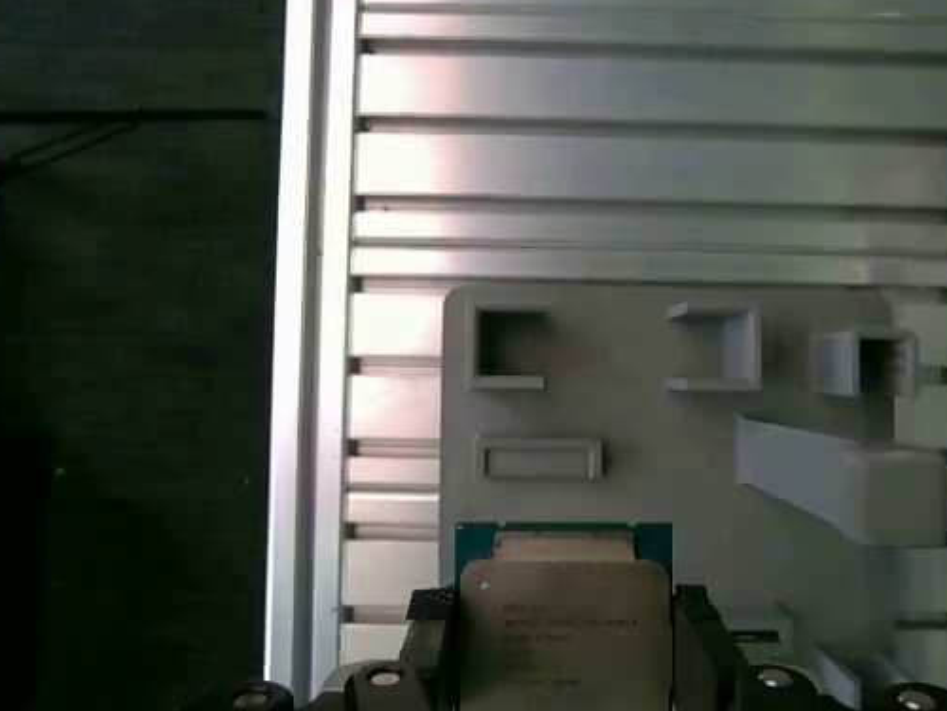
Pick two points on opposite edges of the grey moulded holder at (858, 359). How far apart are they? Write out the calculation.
Actual size ≈ 4.6 cm
Edge pixels: (811, 362), (917, 362)
Size in the image = 917 - 811 = 106 px
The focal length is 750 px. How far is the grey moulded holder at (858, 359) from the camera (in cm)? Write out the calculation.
Depth = focal length * actual size / size in the image = 750 * 4.6 / 106 = 32.5 cm
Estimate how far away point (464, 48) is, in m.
0.378
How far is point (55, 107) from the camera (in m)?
1.240
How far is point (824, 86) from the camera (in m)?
0.375
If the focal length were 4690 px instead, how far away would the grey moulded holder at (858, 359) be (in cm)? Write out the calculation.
Depth = focal length * actual size / size in the image = 4690 * 4.6 / 106 = 203.5 cm
